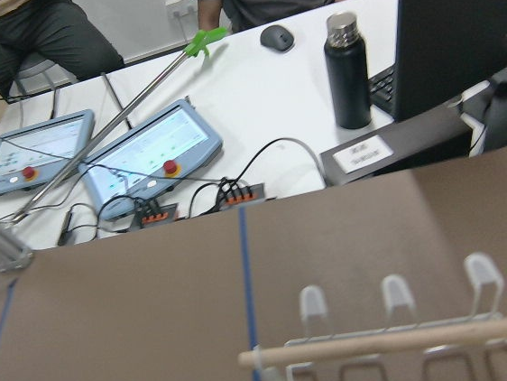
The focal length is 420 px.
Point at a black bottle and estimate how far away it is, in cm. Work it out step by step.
Position in the image: (345, 52)
Edge pixels: (329, 72), (366, 68)
Apparent span = √((366 - 329)² + (72 - 68)²) = 37 px
True span ≈ 6.3 cm
Depth = focal length · true span / apparent span = 420 · 6.3 / 37 = 71.5 cm
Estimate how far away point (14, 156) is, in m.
1.07
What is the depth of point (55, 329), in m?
0.60
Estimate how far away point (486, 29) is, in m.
0.55
